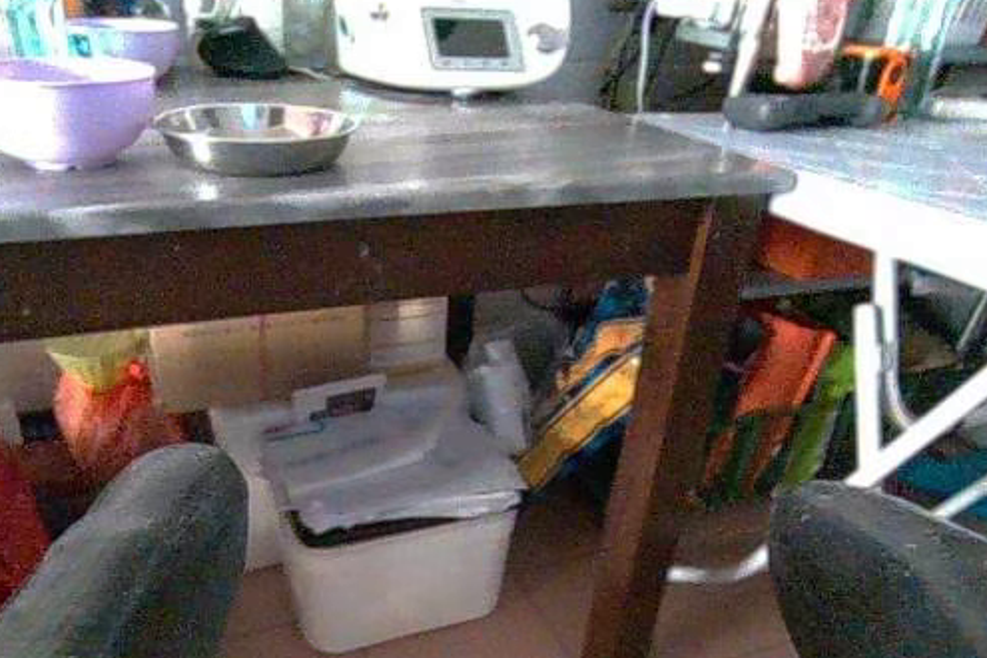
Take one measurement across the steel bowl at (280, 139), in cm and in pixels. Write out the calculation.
True size ≈ 13.3 cm
Edges: (166, 139), (347, 139)
Apparent size = 347 - 166 = 181 px
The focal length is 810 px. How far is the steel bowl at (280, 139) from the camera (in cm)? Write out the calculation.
Distance = focal length * true size / apparent size = 810 * 13.3 / 181 = 59.5 cm
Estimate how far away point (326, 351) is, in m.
1.155
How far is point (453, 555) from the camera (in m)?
1.133
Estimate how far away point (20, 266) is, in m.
0.527
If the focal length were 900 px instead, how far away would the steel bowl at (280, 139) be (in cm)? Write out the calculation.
Distance = focal length * true size / apparent size = 900 * 13.3 / 181 = 66.1 cm
